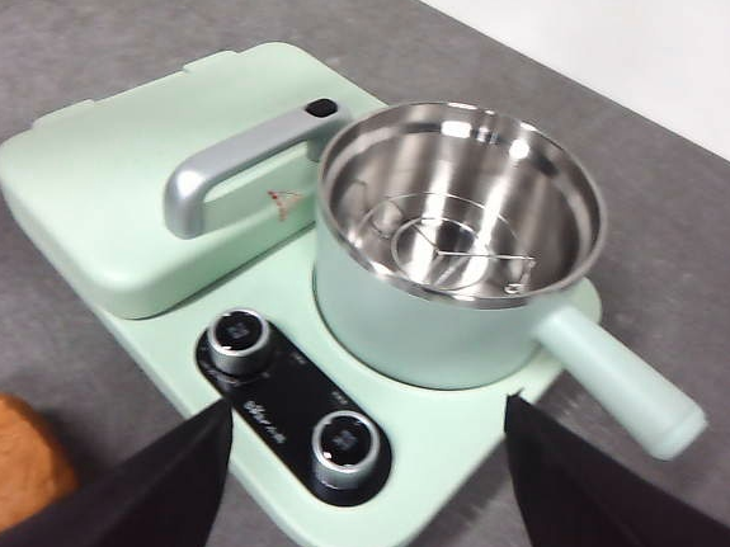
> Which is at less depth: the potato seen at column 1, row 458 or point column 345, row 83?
The nearer one is the potato seen at column 1, row 458.
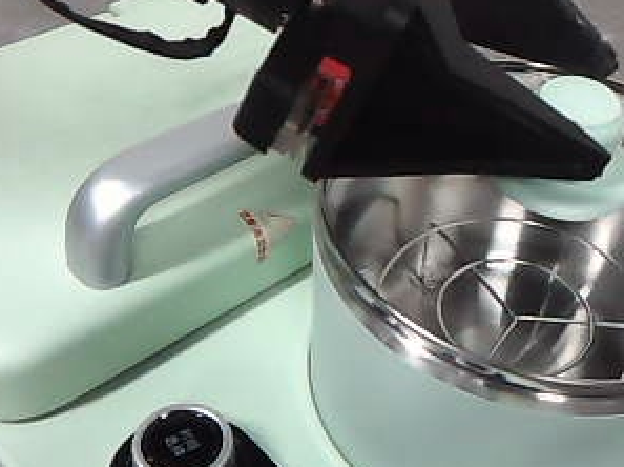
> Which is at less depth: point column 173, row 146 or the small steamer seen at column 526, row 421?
The nearer one is the small steamer seen at column 526, row 421.
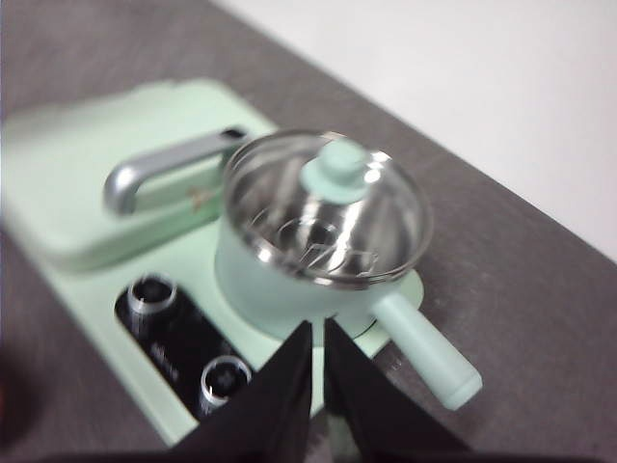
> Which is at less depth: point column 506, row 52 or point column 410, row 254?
The nearer one is point column 410, row 254.
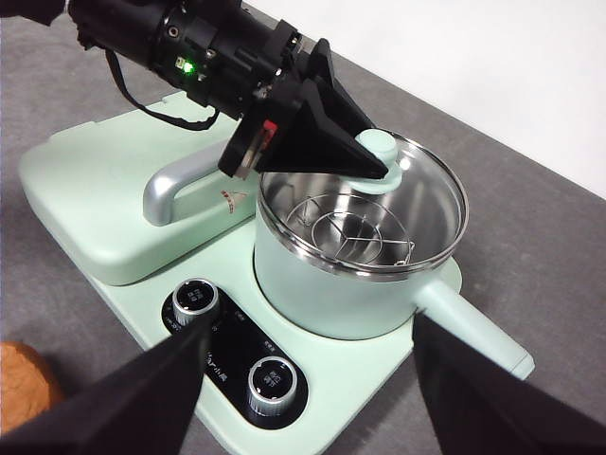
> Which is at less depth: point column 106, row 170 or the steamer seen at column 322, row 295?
The nearer one is the steamer seen at column 322, row 295.
